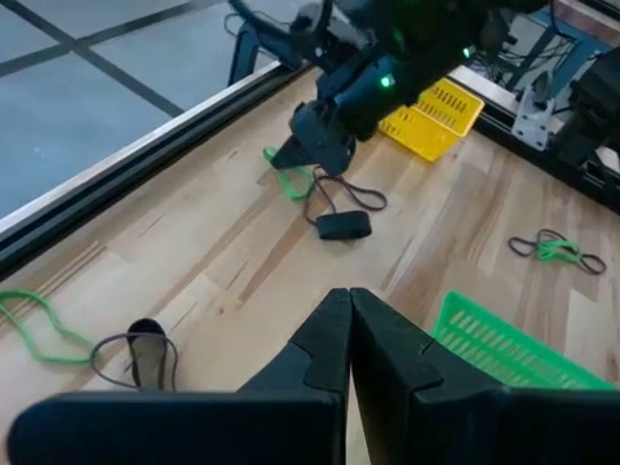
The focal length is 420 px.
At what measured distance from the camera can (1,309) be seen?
0.274 metres

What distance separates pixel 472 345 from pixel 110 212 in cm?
31.5

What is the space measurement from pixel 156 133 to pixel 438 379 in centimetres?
39.4

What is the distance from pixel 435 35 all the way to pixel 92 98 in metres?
1.758

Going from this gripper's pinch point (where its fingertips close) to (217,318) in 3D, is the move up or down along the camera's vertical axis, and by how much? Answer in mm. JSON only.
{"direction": "down", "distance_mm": 45}

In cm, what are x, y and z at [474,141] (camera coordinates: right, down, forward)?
(23.2, -12.8, 58.8)

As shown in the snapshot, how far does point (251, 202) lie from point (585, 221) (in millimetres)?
442

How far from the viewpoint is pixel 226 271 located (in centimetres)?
34.2

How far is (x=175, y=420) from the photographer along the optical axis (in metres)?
0.035

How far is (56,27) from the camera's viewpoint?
192.2cm

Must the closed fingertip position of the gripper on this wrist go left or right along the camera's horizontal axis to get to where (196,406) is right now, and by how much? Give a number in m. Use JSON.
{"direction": "left", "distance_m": 0.021}

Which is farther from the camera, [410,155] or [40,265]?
[410,155]

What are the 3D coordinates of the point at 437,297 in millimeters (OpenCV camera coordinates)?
(119, 61, 390)

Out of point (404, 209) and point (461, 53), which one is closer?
point (461, 53)

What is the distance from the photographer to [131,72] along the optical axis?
187.1 centimetres

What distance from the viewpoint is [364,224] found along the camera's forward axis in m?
0.396

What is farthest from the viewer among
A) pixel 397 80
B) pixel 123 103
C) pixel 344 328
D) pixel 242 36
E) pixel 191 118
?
pixel 123 103

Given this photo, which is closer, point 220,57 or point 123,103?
point 123,103

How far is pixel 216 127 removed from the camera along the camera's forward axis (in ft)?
1.438

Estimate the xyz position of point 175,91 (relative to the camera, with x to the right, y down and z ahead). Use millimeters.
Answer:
(-604, -633, 1879)

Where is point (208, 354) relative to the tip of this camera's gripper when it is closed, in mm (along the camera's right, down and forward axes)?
(-83, 67, 188)

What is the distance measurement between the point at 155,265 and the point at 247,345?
0.315 feet

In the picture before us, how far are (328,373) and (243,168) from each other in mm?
375

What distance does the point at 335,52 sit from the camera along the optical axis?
33.0 cm

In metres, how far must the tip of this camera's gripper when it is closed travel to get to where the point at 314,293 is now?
0.247

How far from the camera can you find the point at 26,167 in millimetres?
1395

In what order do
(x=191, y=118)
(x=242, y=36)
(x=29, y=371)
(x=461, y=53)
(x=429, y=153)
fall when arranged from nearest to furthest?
(x=29, y=371)
(x=461, y=53)
(x=191, y=118)
(x=429, y=153)
(x=242, y=36)
